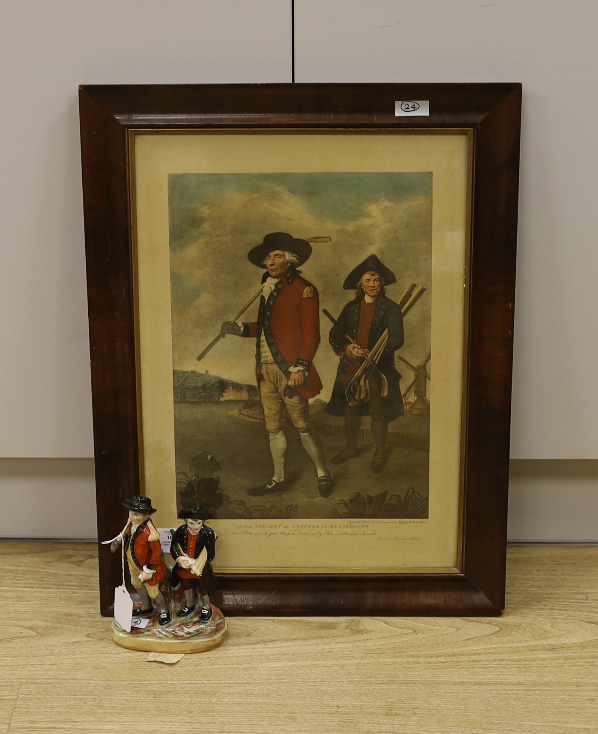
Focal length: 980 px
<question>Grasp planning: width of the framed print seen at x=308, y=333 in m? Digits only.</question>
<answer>0.506</answer>
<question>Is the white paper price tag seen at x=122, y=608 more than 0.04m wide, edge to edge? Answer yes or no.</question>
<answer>no</answer>
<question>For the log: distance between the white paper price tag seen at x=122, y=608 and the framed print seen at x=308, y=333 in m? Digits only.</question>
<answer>0.379</answer>
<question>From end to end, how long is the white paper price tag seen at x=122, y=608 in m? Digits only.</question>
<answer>0.051</answer>
